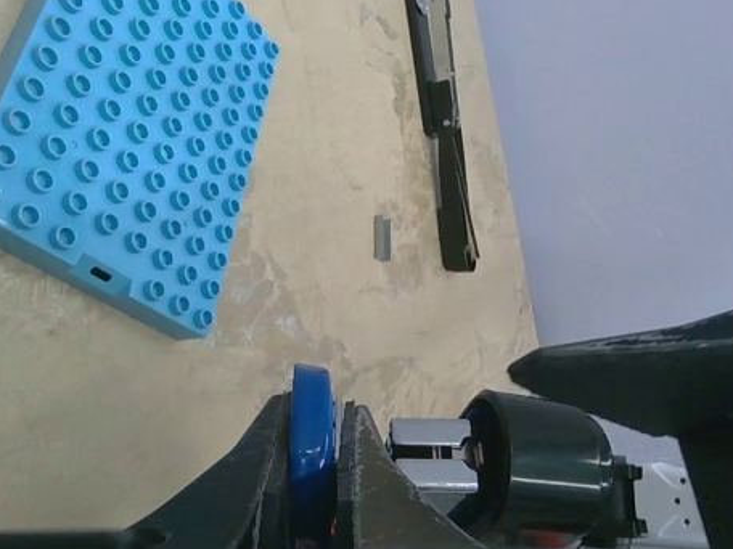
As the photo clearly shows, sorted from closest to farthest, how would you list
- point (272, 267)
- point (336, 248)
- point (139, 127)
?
point (139, 127), point (272, 267), point (336, 248)

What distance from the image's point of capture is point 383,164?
0.533 metres

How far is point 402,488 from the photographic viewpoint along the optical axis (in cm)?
9.0

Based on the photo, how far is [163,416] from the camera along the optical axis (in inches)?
11.68

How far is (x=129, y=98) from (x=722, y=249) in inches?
28.85

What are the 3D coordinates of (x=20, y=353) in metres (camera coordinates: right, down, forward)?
(-0.136, 0.031, 0.240)

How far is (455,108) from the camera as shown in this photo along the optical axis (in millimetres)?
616

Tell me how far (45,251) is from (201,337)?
0.292 feet

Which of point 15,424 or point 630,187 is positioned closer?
point 15,424

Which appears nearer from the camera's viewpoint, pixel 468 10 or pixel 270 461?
pixel 270 461

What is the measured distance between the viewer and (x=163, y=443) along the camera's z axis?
0.293 m

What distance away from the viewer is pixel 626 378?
0.526ft

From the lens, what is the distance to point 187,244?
0.983 feet

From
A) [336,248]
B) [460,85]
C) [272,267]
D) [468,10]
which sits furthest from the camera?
[468,10]

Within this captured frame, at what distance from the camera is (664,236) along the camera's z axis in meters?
0.801

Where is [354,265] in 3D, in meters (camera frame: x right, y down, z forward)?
(-0.009, -0.006, 0.471)

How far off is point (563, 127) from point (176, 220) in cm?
65.9

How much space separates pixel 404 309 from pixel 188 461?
0.264 metres

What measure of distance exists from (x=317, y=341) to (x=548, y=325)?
0.564 metres

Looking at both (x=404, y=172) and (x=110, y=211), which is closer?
(x=110, y=211)

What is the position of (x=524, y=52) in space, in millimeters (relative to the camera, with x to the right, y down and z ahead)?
(205, -287, 828)

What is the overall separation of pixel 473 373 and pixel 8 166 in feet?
1.665

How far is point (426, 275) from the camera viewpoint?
1.906ft
